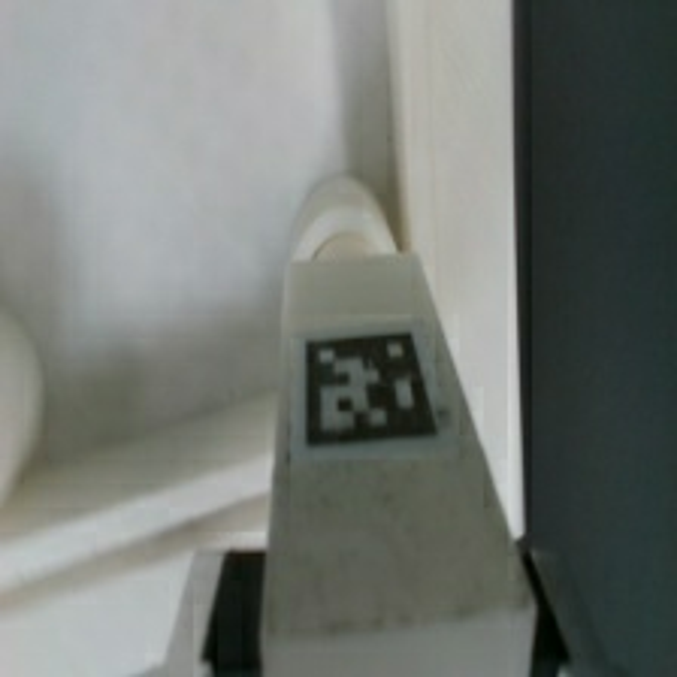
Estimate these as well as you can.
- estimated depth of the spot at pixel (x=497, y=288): 12.9 centimeters
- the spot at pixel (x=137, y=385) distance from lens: 15.5 centimeters
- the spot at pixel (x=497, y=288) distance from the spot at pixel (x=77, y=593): 13.0 centimeters
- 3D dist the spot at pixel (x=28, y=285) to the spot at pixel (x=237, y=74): 7.5 centimeters
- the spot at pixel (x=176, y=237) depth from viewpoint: 14.7 centimeters
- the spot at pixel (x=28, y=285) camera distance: 14.8 centimeters
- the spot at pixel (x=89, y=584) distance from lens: 14.0 centimeters
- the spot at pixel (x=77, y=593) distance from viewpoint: 14.1 centimeters
